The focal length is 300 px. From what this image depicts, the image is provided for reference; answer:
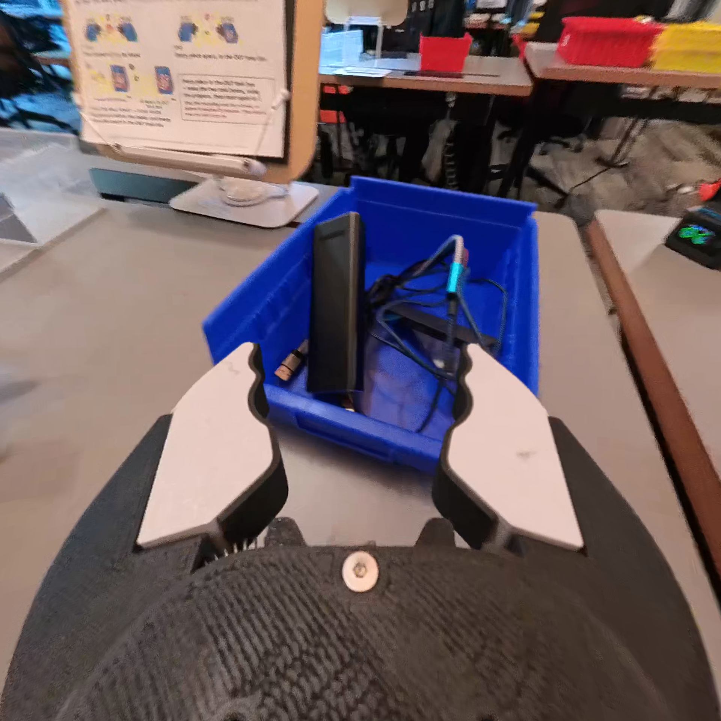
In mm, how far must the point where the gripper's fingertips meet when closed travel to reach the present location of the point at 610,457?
252

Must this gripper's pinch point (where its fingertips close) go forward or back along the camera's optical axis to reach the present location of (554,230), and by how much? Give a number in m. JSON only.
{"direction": "forward", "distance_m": 0.351}

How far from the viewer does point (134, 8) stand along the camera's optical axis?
358 millimetres

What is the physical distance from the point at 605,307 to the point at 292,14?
49.3 cm

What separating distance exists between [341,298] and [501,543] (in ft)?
0.752

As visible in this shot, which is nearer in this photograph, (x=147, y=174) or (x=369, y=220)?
(x=369, y=220)

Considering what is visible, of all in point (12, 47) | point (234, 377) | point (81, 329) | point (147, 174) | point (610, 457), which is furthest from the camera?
point (12, 47)

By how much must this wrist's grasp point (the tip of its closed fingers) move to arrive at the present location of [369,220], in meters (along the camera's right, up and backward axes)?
(0.011, 0.174, -0.248)

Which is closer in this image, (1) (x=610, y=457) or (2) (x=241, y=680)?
(2) (x=241, y=680)

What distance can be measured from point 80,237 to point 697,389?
78.8cm

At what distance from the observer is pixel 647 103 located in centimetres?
118.4

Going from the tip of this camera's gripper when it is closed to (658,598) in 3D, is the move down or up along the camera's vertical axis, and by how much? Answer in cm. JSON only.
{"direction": "down", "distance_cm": 4.8}

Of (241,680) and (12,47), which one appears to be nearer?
(241,680)

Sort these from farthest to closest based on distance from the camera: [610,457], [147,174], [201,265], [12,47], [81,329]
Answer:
1. [12,47]
2. [147,174]
3. [201,265]
4. [81,329]
5. [610,457]

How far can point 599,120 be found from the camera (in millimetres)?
3065

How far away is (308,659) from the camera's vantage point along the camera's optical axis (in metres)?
0.041

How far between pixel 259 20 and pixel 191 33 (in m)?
0.087

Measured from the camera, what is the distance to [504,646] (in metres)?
0.042

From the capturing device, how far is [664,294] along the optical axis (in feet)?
1.207

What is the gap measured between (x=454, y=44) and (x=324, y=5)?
54.85 inches

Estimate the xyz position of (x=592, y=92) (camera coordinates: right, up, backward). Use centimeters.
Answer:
(92.1, 106.1, -119.9)

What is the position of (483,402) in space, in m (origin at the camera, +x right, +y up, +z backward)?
(0.037, -0.013, -0.092)

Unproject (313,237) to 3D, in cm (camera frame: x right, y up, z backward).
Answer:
(-4.6, 12.2, -29.8)

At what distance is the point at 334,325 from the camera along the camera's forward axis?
0.868 feet

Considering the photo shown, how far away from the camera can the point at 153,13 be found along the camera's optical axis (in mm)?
356

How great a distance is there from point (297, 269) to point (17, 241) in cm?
43.1

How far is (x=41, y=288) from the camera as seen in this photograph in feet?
1.249
